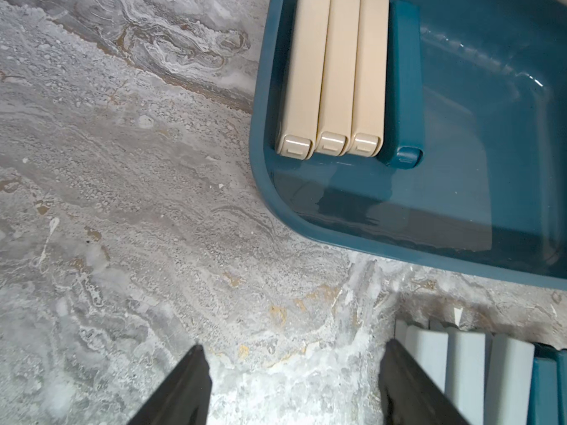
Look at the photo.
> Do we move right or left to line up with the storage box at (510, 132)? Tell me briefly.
The answer is right.
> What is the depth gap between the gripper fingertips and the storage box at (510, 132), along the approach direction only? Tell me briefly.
Something like 23.1 centimeters.
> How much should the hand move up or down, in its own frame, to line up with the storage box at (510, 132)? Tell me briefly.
Looks like 0.7 centimeters up.
